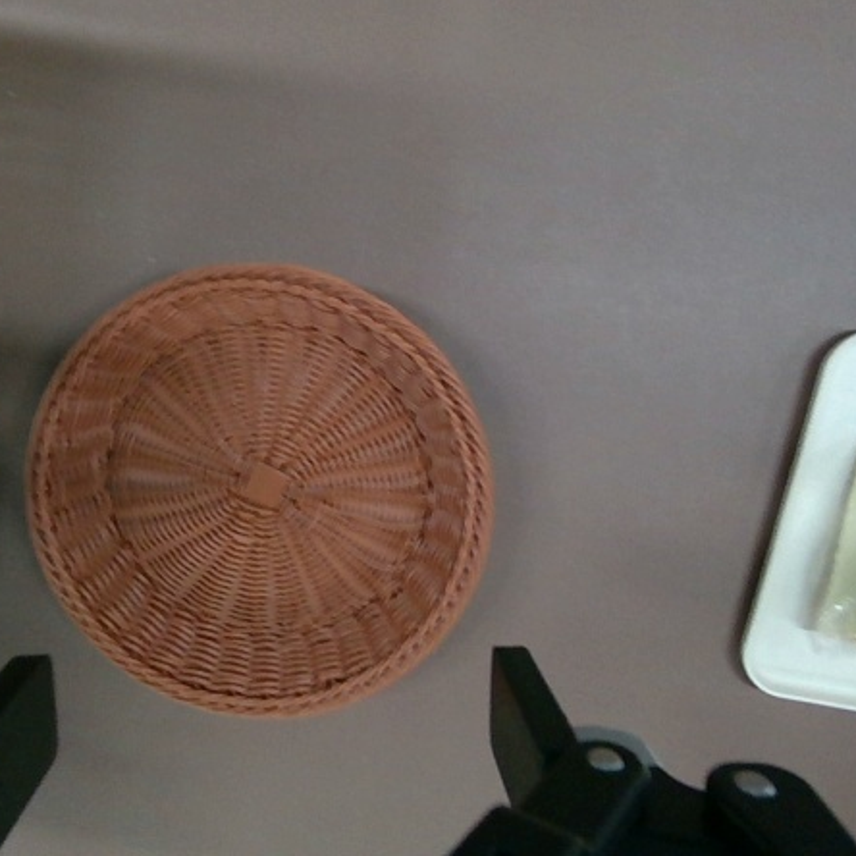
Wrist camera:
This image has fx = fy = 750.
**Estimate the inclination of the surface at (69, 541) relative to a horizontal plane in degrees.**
60 deg

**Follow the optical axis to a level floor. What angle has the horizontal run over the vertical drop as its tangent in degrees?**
11 deg

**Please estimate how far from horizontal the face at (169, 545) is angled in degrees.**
2 deg

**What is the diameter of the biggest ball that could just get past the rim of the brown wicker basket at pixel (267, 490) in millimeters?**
273 millimetres

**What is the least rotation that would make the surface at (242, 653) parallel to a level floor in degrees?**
50 deg

